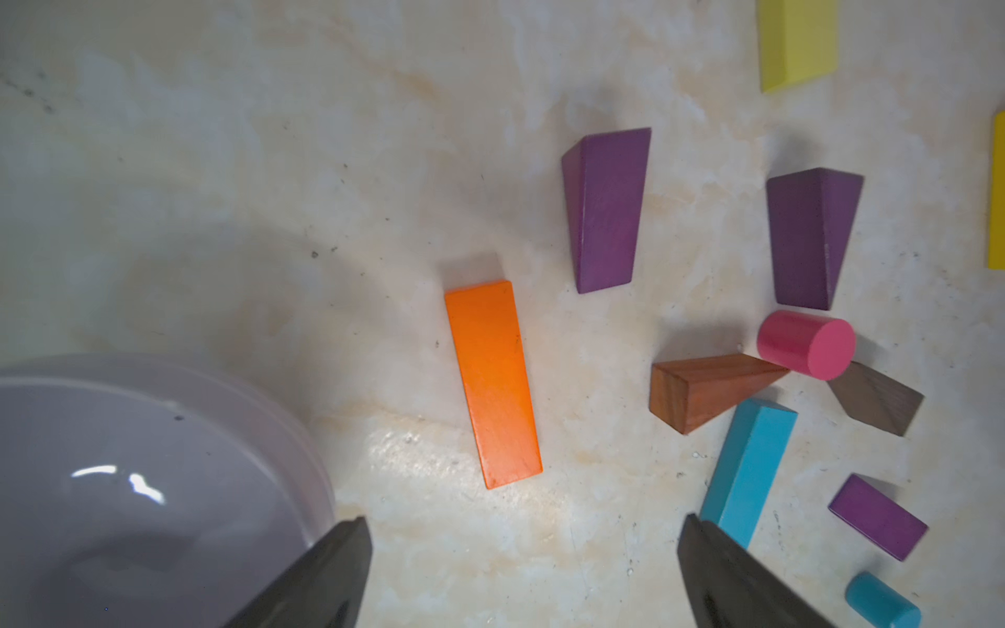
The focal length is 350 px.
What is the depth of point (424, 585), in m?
0.18
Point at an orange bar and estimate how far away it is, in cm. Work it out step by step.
Position in the image: (483, 306)
Edge pixels: (477, 286), (516, 480)
Apparent size = sqrt((516 - 477)**2 + (480 - 286)**2) = 198 px
Physical size ~ 8.9 cm
Depth = focal length * physical size / apparent size = 350 * 8.9 / 198 = 15.7 cm
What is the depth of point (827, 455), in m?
0.23
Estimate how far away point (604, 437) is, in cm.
19.2
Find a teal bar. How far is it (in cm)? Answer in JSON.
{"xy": [762, 426], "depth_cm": 19.8}
